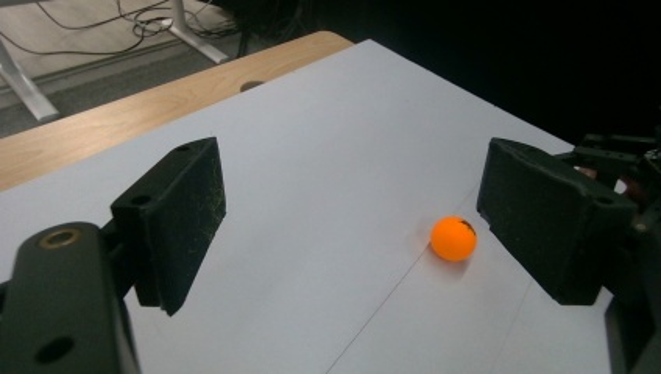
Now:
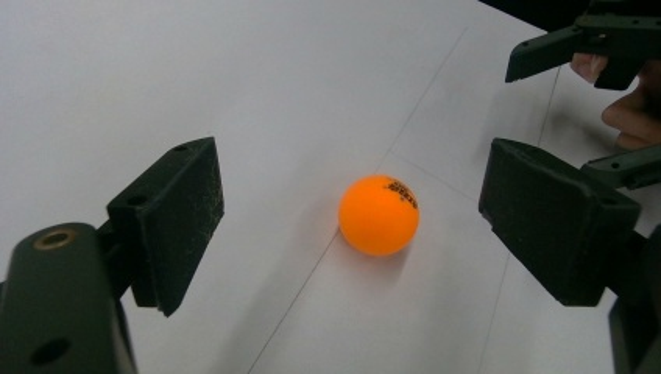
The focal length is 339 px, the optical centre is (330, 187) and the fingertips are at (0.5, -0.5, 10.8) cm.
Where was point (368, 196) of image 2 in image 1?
[448, 226]
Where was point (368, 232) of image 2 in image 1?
[449, 243]
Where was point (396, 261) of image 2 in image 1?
[462, 265]
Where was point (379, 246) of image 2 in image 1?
[453, 254]
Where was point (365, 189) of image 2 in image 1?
[447, 222]
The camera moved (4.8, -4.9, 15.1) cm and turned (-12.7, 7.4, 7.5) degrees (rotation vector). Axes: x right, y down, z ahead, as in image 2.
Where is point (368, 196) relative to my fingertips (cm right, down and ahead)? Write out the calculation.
Same point in image 1: (448, 226)
Lens distortion: small
Without the rotation = (448, 226) rotated by (12.7, -7.4, -7.5) degrees = (400, 138)
Parallax in y = 138 − 196 = -58 px
Pixels from centre = 138 − 187 = -49 px
Depth = (focal length × move down − pixels from centre × move ahead) / parallax = (339 × (-4.9) − (-49) × 15.1) / (-58) = (-1661.1 − (-739.9)) / (-58) = -921.2 / (-58) = 15.9 cm
Right of the camera = (x − centre x) × depth / focal length = (368 − 330) × 15.9 / 339 = 1.8 cm
Down from the camera = (y − centre y) × depth / focal length = (196 − 187) × 15.9 / 339 = 0.4 cm
Offset = (right, down, depth) − fingertips = (1.8, 0.4, 15.9) − (0.5, -0.5, 10.8) = (1.3, 0.9, 5.1) cm
Between the fingers? no
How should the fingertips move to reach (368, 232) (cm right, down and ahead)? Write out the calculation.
Same point in image 1: (449, 243)
Lens distortion: small
Without the rotation = (449, 243) rotated by (12.7, -7.4, -7.5) degrees = (402, 154)
Parallax in y = 154 − 232 = -78 px
Pixels from centre = 154 − 187 = -33 px
Depth = (focal length × move down − pixels from centre × move ahead) / parallax = (339 × (-4.9) − (-33) × 15.1) / (-78) = (-1661.1 − (-498.3)) / (-78) = -1162.8 / (-78) = 14.9 cm
Right of the camera = (x − centre x) × depth / focal length = (368 − 330) × 14.9 / 339 = 1.7 cm
Down from the camera = (y − centre y) × depth / focal length = (232 − 187) × 14.9 / 339 = 2.0 cm
Offset = (right, down, depth) − fingertips = (1.7, 2.0, 14.9) − (0.5, -0.5, 10.8) = (1.2, 2.5, 4.1) cm
Between the fingers? no
